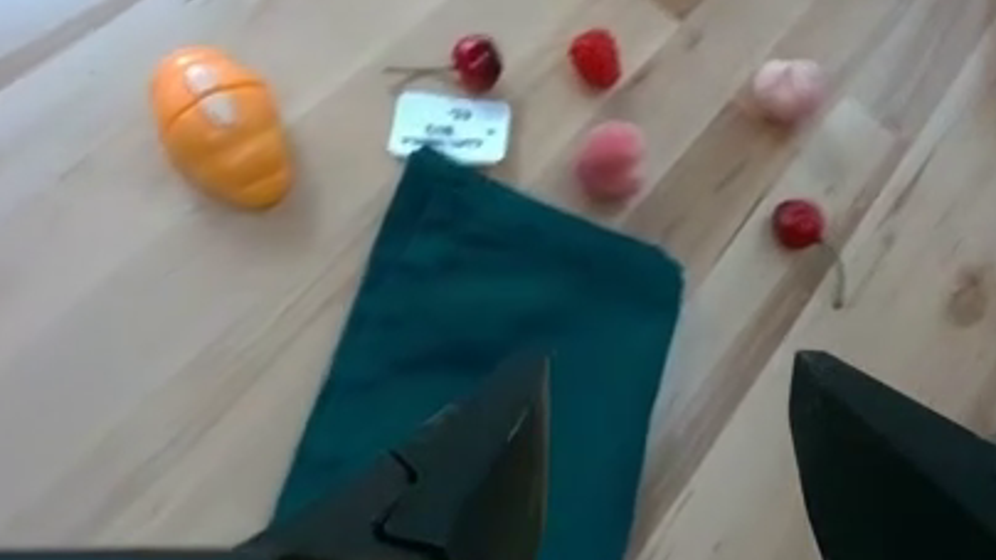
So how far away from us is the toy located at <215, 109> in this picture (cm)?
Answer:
29.9 cm.
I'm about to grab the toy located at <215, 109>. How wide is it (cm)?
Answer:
4.2 cm.
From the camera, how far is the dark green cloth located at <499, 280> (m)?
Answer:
0.322 m.
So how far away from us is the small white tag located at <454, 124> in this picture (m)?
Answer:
0.356 m.
